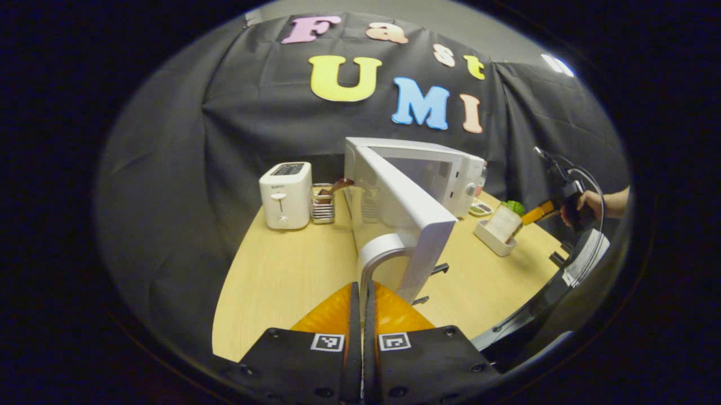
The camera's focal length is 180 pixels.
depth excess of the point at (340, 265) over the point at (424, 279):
0.243 meters
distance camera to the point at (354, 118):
0.737 meters
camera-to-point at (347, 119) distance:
0.728 meters
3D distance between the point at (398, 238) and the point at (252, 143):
0.770 meters
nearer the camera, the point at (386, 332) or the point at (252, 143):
The point at (386, 332)
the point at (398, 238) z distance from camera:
0.172 meters
